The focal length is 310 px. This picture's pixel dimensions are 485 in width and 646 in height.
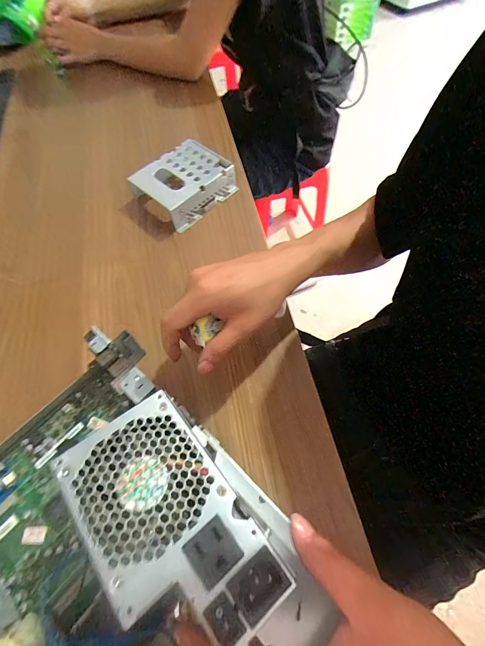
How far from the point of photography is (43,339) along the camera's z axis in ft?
1.30

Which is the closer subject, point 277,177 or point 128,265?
point 128,265

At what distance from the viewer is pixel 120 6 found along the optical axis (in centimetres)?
67.5

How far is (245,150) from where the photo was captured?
0.84 meters

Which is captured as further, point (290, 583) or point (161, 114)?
point (161, 114)

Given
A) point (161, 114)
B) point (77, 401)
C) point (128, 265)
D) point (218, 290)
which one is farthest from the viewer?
point (161, 114)

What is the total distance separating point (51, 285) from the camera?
412 mm

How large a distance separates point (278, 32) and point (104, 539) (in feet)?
3.27

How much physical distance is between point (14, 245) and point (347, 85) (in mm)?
921

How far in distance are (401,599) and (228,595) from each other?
0.09 metres

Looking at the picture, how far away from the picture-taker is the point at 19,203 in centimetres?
58.2

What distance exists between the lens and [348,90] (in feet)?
2.87

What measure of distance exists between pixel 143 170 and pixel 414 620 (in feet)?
1.75

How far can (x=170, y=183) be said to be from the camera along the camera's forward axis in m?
0.49

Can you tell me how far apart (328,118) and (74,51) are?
2.002 ft

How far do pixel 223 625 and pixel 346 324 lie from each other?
101.2 cm

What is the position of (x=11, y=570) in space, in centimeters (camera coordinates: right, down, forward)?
(-20.1, 21.6, 27.0)

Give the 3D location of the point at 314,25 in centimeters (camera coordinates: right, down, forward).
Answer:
(16.5, -68.1, 71.0)

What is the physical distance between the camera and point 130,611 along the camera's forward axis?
164mm

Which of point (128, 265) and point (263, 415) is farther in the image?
point (128, 265)

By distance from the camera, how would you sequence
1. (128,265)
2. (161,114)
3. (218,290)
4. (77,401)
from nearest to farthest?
1. (218,290)
2. (77,401)
3. (128,265)
4. (161,114)

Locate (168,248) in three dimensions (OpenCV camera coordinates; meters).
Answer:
(-0.106, -0.108, 0.447)

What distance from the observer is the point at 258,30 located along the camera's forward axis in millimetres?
701
